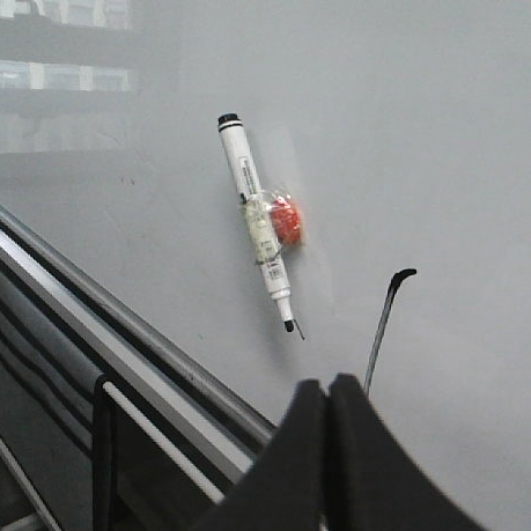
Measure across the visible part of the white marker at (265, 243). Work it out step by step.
True size ~ 13.7 cm
Endpoints: (227, 113), (292, 331)
Apparent size = sqrt((292 - 227)**2 + (331 - 113)**2) = 227 px
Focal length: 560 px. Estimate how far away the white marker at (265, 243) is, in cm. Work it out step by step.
Distance from the camera = focal length * true size / apparent size = 560 * 13.7 / 227 = 33.8 cm
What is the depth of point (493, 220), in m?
0.26
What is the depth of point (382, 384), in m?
0.32
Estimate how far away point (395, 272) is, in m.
0.30
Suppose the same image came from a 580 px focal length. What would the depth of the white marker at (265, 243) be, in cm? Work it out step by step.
Distance from the camera = focal length * true size / apparent size = 580 * 13.7 / 227 = 35.0 cm
